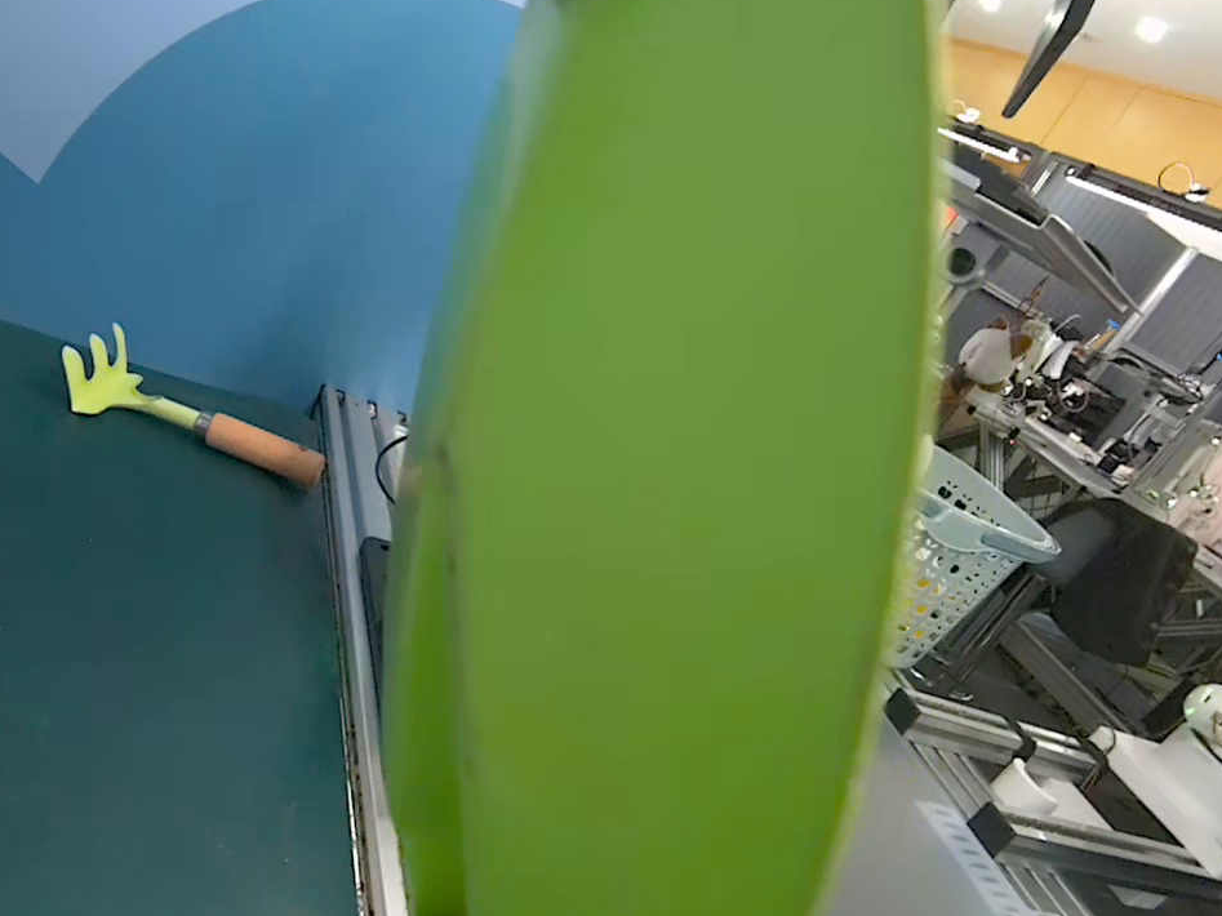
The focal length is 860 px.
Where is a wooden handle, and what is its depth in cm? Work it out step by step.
Location: (234, 439)
Edges: (206, 424), (322, 475)
Size in the image = √((322 − 206)² + (475 − 424)²) = 127 px
Physical size ≈ 8.1 cm
Distance from the camera = focal length × physical size ÷ size in the image = 860 × 8.1 ÷ 127 = 54.9 cm
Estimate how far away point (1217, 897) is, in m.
0.750
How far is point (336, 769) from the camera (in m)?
0.413
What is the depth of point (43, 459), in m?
0.487
